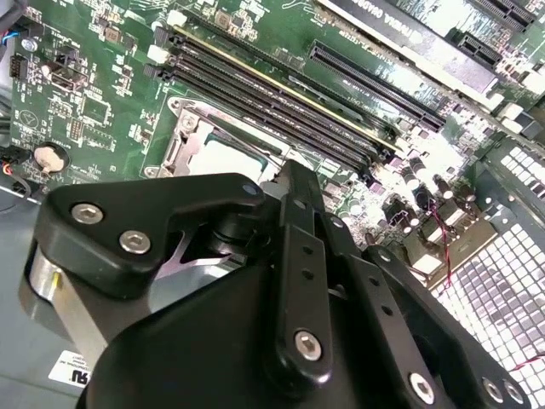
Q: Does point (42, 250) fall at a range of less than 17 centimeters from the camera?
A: yep
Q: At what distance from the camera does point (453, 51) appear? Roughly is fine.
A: 12 centimeters
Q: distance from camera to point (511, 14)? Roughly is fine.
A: 17 centimeters
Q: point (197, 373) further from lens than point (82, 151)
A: nope
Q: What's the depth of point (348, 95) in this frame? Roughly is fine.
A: 20 centimeters
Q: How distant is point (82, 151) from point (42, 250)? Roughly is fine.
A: 19 centimeters
